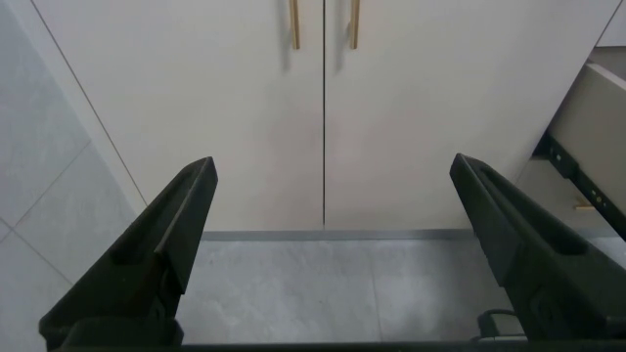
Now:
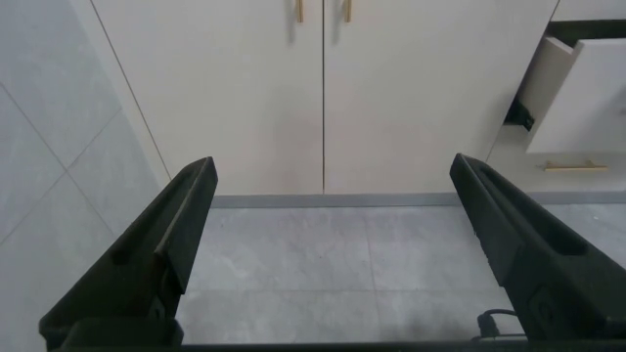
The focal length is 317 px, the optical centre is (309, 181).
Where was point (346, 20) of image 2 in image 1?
[352, 46]
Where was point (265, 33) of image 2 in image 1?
[255, 60]
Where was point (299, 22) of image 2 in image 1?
[296, 48]
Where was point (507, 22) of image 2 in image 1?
[544, 48]
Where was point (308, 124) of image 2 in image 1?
[306, 159]
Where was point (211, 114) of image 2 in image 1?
[194, 148]
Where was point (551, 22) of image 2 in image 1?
[596, 47]
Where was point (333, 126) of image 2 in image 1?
[335, 161]
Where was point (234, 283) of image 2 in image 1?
[222, 334]
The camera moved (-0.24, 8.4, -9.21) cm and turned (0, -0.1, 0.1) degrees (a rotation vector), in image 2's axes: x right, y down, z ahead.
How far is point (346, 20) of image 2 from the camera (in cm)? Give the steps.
In image 1: (352, 46)
Lens distortion: small
Without the rotation = (352, 46) rotated by (0, 0.1, -0.1) degrees = (352, 46)
Shift in y = 46 − 20 = 26 px
Pixels from centre = 46 − 181 = -135 px
Depth = (focal length × move down − pixels from centre × move ahead) ÷ shift = (317 × 8.4 − (-135) × (-9.21)) ÷ 26 = (2662.8 − 1243.35) ÷ 26 = 1419.45 ÷ 26 = 54.6 cm
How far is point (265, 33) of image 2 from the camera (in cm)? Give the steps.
In image 1: (255, 60)
Lens distortion: small
Without the rotation = (255, 60) rotated by (0, 0.1, -0.1) degrees = (255, 60)
Shift in y = 60 − 33 = 27 px
Pixels from centre = 60 − 181 = -121 px
Depth = (focal length × move down − pixels from centre × move ahead) ÷ shift = (317 × 8.4 − (-121) × (-9.21)) ÷ 27 = (2662.8 − 1114.41) ÷ 27 = 1548.39 ÷ 27 = 57.3 cm
